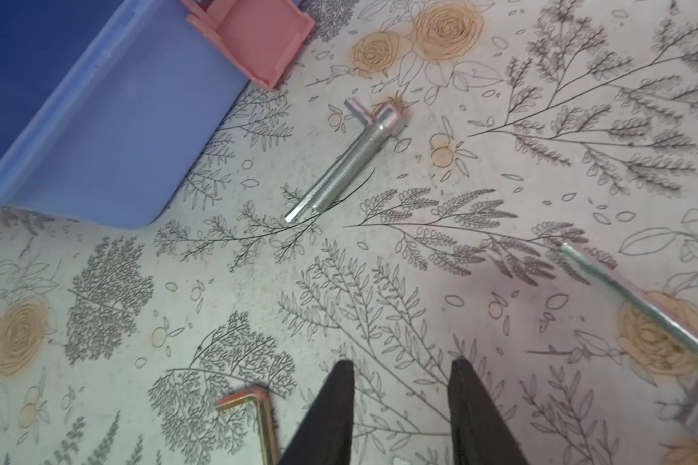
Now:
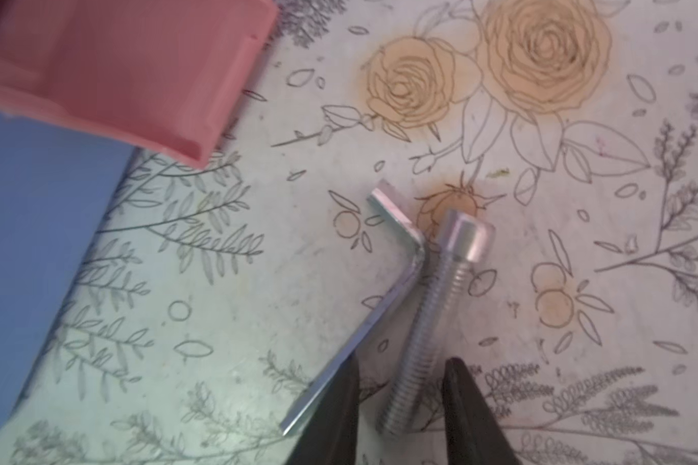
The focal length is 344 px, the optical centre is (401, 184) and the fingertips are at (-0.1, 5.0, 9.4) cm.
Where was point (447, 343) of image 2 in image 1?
[378, 177]
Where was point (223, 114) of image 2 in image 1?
[282, 67]
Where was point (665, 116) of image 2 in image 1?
[513, 55]
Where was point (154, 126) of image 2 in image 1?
[252, 66]
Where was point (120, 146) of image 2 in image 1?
[236, 82]
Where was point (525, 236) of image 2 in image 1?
[428, 120]
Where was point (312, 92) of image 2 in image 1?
[327, 61]
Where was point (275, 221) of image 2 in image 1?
[300, 120]
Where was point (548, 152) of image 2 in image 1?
[444, 78]
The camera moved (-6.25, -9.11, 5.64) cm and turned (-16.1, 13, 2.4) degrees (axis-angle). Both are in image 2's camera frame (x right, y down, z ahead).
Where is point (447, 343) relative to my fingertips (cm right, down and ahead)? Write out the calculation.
Same point in image 1: (378, 177)
Lens distortion: small
Without the rotation = (378, 177) rotated by (16.1, -13, -2.4) degrees = (291, 77)
Disparity in y = 77 - 343 = -266 px
Pixels from centre = 77 - 184 = -107 px
Depth = (focal length * move down - pixels from centre * move ahead) / disparity = (344 * (-9.11) - (-107) * 5.64) / (-266) = (-3133.84 - (-603.48)) / (-266) = -2530.36 / (-266) = 9.5 cm
Right of the camera: about 1.3 cm
Down from the camera: about 4.1 cm
From the fingertips = (right, down, depth) - fingertips = (1.3, 4.1, 9.5) - (-0.1, 5.0, 9.4) = (1.4, -0.9, 0.1) cm
Would the fingertips close on that exact spot? yes
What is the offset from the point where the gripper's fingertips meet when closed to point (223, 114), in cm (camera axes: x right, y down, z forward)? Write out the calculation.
Same point in image 1: (282, 67)
Lens distortion: small
Without the rotation = (282, 67) rotated by (16.1, -13, -2.4) degrees = (146, -73)
Disparity in y = -73 - 114 = -187 px
Pixels from centre = -73 - 184 = -257 px
Depth = (focal length * move down - pixels from centre * move ahead) / disparity = (344 * (-9.11) - (-257) * 5.64) / (-187) = (-3133.84 - (-1449.48)) / (-187) = -1684.36 / (-187) = 9.0 cm
Right of the camera = (x - centre x) * depth / focal length = (223 - 401) * 9.0 / 344 = -4.7 cm
Down from the camera = (y - centre y) * depth / focal length = (114 - 184) * 9.0 / 344 = -1.8 cm
From the fingertips = (right, down, depth) - fingertips = (-4.7, -1.8, 9.0) - (-0.1, 5.0, 9.4) = (-4.6, -6.8, -0.4) cm
Would the fingertips close on that exact spot? no
